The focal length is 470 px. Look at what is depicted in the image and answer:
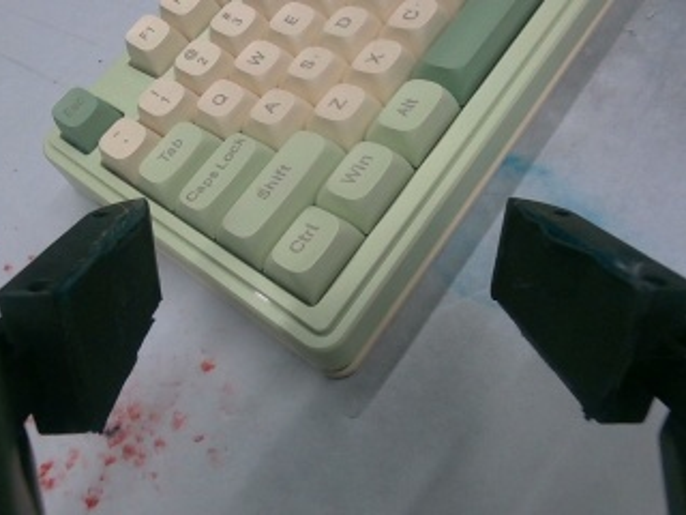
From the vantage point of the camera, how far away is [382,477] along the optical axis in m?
0.116

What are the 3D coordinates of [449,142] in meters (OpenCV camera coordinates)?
(0.028, -0.031, 0.129)

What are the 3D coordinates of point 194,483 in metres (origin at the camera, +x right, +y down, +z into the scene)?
(-0.041, 0.063, 0.125)

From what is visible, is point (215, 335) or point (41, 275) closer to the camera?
point (41, 275)

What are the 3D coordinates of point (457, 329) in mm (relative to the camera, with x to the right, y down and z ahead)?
(30, 19, 128)

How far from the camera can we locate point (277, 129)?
136 millimetres

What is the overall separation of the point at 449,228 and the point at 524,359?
40mm

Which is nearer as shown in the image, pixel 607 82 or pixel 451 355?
pixel 451 355

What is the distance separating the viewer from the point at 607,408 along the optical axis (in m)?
0.080

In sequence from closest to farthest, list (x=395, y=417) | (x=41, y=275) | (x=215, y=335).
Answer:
1. (x=41, y=275)
2. (x=395, y=417)
3. (x=215, y=335)

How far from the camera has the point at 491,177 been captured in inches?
5.74

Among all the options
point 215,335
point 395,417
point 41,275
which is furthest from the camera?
point 215,335

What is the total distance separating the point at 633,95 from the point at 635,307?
101mm

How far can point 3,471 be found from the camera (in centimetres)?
4.6

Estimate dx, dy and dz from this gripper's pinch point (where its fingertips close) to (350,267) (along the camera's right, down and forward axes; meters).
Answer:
(0.006, 0.007, 0.011)

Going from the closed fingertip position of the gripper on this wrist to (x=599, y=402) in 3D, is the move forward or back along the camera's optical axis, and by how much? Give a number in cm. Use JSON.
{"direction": "back", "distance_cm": 2.7}

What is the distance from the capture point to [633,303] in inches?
2.89

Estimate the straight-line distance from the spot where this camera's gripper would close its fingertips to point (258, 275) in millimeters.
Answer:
25

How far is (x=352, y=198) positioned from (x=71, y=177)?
10.8 centimetres

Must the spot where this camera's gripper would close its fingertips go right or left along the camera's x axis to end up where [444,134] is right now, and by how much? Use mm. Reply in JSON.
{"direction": "right", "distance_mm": 33}

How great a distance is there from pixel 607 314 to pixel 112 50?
0.256 meters

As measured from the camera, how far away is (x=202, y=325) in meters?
0.147

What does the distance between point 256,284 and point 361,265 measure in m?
0.028

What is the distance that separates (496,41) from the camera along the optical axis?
0.448 feet

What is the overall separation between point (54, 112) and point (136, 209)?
0.296 feet

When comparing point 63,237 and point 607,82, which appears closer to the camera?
point 63,237

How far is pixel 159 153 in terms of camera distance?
0.461 ft
